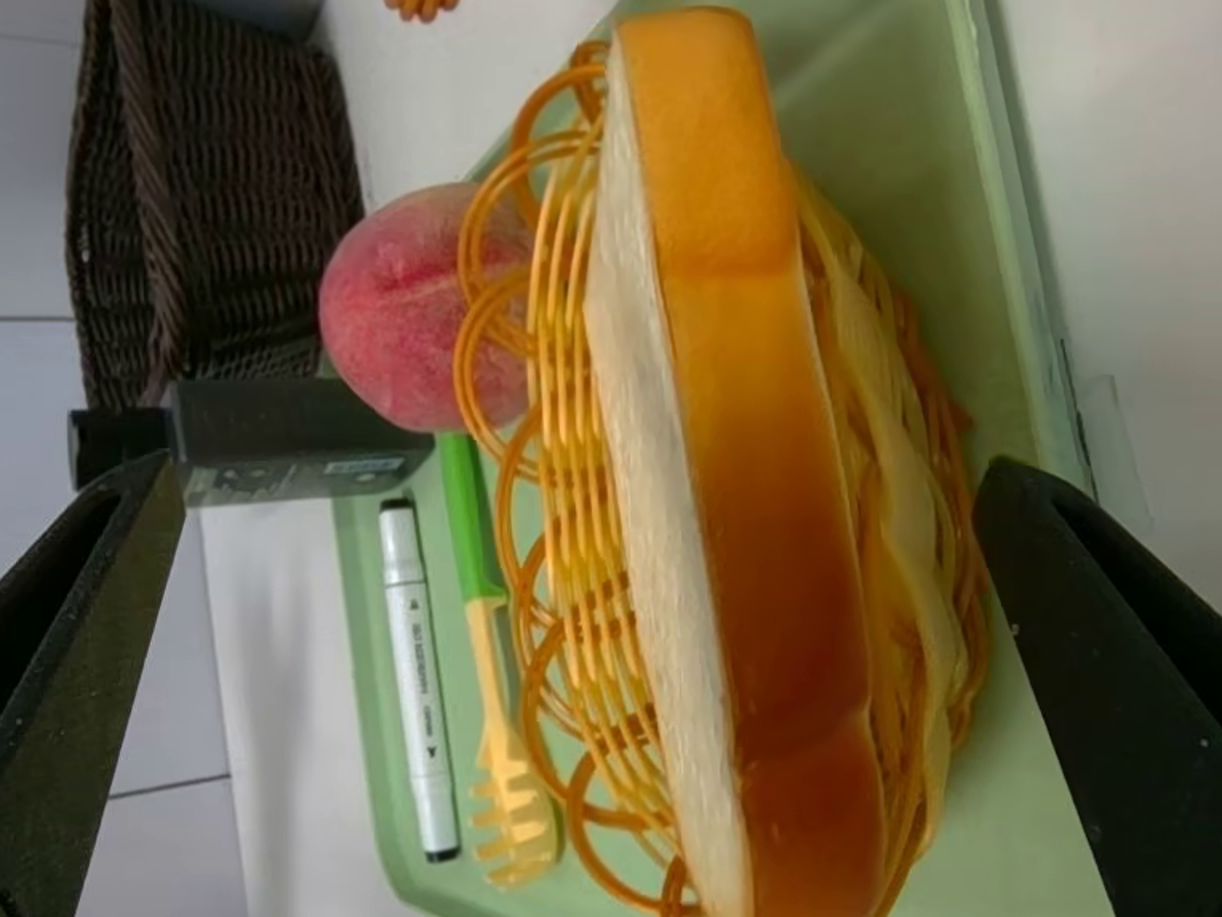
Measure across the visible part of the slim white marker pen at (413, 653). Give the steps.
Real size ~ 14.9 cm
Edges: (394, 501), (441, 860)
Apparent size = sqrt((441 - 394)**2 + (860 - 501)**2) = 362 px
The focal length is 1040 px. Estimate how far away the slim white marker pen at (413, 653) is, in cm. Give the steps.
Depth = focal length * real size / apparent size = 1040 * 14.9 / 362 = 42.8 cm
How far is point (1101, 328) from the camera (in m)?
0.173
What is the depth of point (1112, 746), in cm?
9.0
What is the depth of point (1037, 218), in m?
0.182
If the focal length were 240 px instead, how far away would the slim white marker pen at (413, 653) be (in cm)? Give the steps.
Depth = focal length * real size / apparent size = 240 * 14.9 / 362 = 9.9 cm
